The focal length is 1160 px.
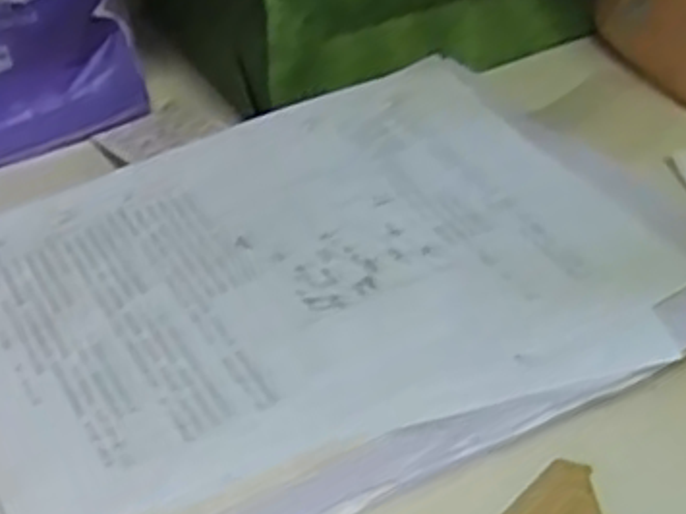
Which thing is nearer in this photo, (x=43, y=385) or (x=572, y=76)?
(x=43, y=385)

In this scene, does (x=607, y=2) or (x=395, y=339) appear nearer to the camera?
(x=395, y=339)

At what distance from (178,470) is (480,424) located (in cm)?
10.4

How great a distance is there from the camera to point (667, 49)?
585 millimetres

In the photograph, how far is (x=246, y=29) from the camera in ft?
1.819

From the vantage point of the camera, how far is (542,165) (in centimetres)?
50.8

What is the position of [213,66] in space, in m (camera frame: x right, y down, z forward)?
(-0.068, -0.099, 0.608)

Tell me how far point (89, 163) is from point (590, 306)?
0.846 ft

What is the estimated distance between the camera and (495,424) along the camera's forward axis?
40.3 cm

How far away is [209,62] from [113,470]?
289 millimetres

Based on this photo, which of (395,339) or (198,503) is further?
(395,339)

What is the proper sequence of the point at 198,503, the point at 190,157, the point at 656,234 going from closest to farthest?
the point at 198,503 < the point at 656,234 < the point at 190,157

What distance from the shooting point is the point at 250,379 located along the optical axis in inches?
16.31

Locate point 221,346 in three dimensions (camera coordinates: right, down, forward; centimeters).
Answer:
(-4.5, 3.3, 42.9)

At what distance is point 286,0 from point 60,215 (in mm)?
144

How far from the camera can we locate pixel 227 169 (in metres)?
0.512

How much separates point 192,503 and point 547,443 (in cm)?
13.0

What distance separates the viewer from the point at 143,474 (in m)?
0.382

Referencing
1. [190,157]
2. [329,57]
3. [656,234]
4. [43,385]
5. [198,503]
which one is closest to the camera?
[198,503]

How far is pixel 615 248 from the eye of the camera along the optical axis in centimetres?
45.8

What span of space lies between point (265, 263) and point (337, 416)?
0.089m

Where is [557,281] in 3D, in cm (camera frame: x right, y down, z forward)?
(8.2, 0.9, 44.8)

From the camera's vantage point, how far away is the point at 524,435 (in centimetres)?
41.4
